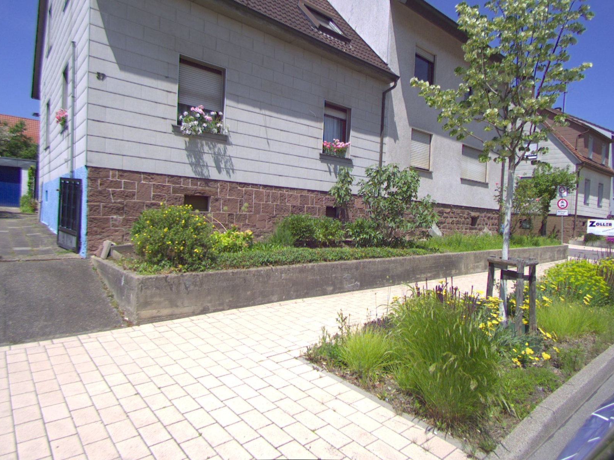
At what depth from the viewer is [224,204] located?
8389mm

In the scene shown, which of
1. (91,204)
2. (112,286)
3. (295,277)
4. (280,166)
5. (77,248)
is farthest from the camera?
(280,166)

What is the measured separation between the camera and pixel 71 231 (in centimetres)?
700

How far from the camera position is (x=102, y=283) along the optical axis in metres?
5.78

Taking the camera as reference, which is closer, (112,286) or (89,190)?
(112,286)

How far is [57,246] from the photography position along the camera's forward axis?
24.1 ft

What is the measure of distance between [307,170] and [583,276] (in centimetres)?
613

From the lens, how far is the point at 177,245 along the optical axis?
5.15 m

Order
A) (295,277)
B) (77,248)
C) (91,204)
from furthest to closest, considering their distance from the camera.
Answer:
(77,248)
(91,204)
(295,277)

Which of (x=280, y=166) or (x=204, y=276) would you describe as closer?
(x=204, y=276)

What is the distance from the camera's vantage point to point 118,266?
5408mm

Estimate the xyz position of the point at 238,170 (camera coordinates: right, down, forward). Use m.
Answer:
(-1.55, -1.31, 8.54)

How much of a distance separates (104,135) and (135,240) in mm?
2741

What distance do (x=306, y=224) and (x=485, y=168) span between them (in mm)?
11168

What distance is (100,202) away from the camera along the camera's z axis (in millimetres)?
6774

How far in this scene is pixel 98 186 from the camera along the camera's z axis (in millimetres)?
6725

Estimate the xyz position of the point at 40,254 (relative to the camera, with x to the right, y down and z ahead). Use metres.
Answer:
(-4.64, 0.41, 6.54)

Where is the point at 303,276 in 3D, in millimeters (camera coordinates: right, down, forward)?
(-61, 741, 6375)

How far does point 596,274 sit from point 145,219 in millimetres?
7263

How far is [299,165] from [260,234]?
2.02 meters

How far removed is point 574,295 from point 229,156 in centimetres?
692

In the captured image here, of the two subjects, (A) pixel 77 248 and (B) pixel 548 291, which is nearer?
(B) pixel 548 291

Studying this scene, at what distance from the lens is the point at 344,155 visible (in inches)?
421
